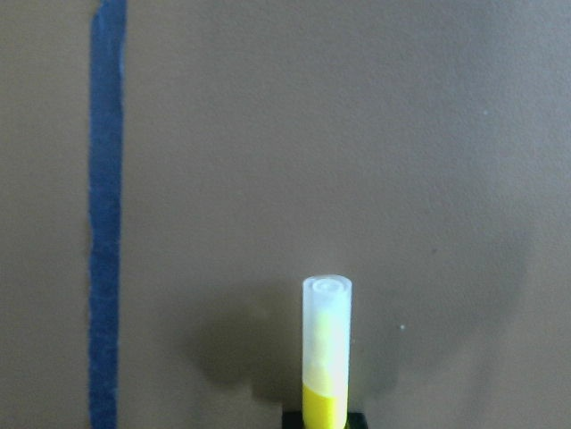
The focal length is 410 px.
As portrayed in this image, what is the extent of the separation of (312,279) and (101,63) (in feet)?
0.31

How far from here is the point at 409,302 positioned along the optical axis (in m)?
0.15

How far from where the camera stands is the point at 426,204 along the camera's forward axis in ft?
0.45

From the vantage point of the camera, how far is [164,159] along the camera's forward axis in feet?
0.42

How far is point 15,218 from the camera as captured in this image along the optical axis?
0.13 meters

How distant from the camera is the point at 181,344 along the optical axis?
0.14m

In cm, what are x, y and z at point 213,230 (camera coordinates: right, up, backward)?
(-2.4, -0.6, -13.5)

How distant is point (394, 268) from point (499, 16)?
0.279ft

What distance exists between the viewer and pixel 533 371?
0.15m

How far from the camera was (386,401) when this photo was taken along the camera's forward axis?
0.507 ft

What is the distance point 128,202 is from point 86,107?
0.101 ft

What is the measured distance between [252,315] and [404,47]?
10.0 centimetres

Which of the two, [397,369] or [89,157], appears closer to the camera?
[89,157]

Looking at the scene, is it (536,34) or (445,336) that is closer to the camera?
(536,34)

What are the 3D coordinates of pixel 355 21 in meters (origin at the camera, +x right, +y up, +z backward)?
(0.021, 0.057, -0.123)

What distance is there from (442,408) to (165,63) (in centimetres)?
15.6

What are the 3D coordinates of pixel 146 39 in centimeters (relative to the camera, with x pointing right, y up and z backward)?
(-4.1, 5.1, -12.0)

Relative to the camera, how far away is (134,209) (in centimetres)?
13.2

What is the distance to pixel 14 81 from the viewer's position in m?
0.12

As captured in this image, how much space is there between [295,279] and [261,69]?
0.225 feet
